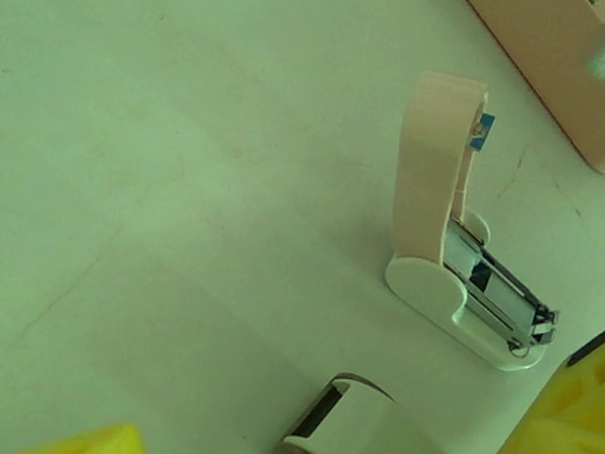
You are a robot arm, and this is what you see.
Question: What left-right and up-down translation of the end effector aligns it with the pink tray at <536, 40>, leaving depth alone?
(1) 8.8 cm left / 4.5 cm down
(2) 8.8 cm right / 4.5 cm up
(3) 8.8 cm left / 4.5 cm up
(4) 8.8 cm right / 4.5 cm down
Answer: 2

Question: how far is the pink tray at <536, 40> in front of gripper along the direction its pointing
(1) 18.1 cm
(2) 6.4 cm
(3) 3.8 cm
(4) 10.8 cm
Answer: 1

